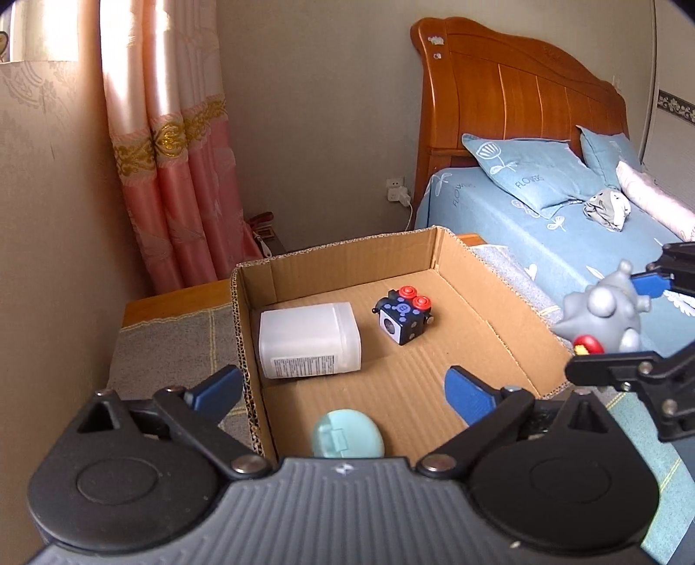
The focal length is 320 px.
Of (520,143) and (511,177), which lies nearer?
(511,177)

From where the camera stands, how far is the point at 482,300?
331 mm

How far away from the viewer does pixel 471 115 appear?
102.8 centimetres

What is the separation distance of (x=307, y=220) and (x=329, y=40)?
722 millimetres

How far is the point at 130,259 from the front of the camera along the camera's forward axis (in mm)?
474

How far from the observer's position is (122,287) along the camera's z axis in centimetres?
42.8

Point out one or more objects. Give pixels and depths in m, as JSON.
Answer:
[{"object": "white plastic container", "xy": [309, 341], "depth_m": 0.260}, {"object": "cardboard box", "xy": [508, 330], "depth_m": 0.295}, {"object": "pale blue oval case", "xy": [348, 439], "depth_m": 0.216}, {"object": "grey cloth", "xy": [170, 343], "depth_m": 0.320}]

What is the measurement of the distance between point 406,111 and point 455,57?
30.9 centimetres

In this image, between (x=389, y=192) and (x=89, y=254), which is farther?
(x=389, y=192)

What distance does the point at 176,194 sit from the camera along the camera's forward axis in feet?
1.411

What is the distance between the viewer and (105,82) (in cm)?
29.0

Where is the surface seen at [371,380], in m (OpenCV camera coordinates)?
(0.024, 0.078, 0.278)

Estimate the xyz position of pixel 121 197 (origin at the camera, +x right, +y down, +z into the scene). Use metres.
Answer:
(-0.385, -0.163, 0.449)

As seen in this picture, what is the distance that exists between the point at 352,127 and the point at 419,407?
1121 mm

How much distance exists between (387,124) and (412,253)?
97.6 centimetres

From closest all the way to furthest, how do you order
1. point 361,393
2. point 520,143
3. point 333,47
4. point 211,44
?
point 361,393, point 211,44, point 333,47, point 520,143

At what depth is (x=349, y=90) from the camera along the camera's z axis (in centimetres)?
102.2

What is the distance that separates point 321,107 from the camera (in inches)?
40.64
